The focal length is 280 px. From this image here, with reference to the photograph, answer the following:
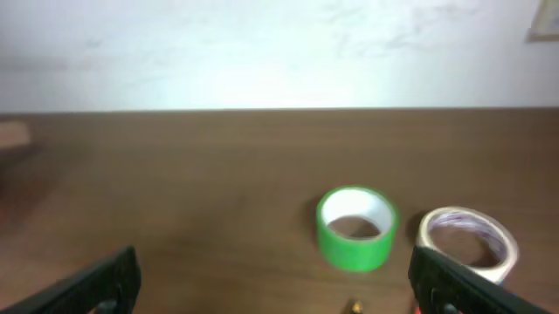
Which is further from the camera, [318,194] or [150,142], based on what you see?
[150,142]

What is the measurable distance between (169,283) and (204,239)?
0.068 metres

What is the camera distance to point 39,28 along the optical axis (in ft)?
2.048

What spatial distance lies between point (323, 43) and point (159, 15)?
1.094ft

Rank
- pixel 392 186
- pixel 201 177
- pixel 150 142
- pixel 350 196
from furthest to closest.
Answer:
pixel 150 142, pixel 201 177, pixel 392 186, pixel 350 196

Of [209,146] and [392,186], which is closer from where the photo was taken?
[392,186]

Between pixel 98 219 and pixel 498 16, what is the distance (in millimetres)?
725

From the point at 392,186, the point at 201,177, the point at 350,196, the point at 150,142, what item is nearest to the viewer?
the point at 350,196

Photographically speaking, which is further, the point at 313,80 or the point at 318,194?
the point at 313,80

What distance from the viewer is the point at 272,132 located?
0.573 metres

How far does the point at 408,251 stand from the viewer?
1.090 feet

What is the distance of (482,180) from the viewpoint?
1.348 feet

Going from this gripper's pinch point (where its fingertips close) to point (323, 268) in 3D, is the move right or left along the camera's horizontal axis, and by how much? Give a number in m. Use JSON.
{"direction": "right", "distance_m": 0.054}

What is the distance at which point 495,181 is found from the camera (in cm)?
40.5

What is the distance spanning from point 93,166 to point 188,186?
0.739 ft

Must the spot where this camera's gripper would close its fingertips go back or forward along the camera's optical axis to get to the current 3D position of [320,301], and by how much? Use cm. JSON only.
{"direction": "forward", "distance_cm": 20.2}

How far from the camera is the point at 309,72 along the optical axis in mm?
591

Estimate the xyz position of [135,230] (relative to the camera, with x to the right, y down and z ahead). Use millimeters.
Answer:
(-201, 106, 400)

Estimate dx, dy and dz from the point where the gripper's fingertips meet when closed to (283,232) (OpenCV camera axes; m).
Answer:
(0.009, 0.065, 0.278)

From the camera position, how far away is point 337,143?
1.704ft

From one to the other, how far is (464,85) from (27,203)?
2.697 feet

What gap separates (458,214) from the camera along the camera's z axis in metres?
0.344

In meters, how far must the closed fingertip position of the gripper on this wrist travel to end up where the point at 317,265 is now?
0.257

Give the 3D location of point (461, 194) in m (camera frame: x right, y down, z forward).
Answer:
(0.257, 0.054, 0.392)

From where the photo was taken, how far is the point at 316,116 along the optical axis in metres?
0.607

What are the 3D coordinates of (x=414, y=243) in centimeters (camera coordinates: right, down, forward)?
(16.5, 10.6, 33.9)

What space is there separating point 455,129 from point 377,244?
34.4cm
